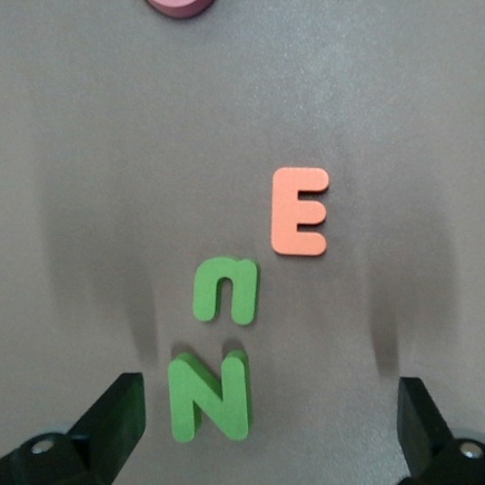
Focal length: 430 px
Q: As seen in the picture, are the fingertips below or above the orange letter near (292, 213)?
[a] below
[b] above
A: a
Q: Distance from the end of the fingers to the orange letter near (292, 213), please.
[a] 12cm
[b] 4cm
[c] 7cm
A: c
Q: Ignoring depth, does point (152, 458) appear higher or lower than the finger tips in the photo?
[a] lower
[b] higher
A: a
